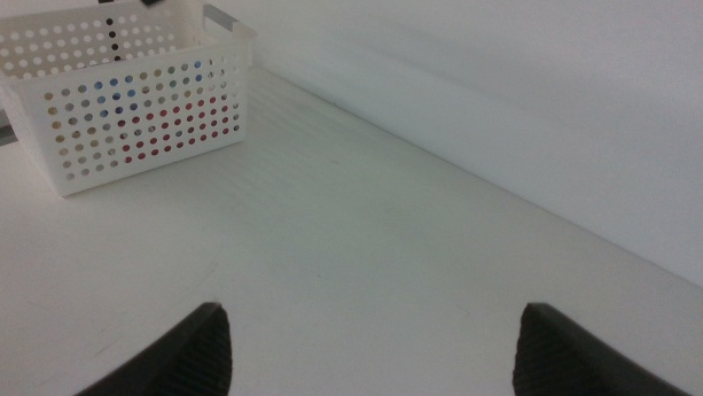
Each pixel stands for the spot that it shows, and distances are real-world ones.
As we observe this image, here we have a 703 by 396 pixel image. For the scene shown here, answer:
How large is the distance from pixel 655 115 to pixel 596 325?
21.2cm

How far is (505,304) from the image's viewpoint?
0.507m

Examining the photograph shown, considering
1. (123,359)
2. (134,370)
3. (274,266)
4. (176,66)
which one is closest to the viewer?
(134,370)

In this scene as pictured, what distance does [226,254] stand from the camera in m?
0.531

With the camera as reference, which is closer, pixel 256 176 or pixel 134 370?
pixel 134 370

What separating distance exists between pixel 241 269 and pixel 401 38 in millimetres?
371

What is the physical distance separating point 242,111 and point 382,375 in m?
0.398

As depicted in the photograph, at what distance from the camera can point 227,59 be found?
61.2 centimetres

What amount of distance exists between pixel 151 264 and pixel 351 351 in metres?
0.216

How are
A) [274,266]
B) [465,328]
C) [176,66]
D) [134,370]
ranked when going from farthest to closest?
[176,66] → [274,266] → [465,328] → [134,370]

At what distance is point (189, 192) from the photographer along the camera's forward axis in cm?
60.7

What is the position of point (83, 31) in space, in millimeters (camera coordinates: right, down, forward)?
(-337, -209, 653)

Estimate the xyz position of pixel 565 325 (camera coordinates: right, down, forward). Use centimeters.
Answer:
(4.2, 2.5, 10.2)

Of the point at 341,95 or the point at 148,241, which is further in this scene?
the point at 341,95

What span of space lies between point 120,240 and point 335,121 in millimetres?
361

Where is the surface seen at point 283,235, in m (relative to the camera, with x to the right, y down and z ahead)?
(-0.073, 0.041, 0.561)

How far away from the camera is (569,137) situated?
58.2 centimetres

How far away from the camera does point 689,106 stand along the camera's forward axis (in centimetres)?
48.7

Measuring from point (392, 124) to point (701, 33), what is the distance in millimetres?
393

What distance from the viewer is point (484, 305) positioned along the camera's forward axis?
0.503 metres

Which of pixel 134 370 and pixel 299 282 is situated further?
pixel 299 282

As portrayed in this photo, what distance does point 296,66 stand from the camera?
858 millimetres

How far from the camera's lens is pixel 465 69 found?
0.637m
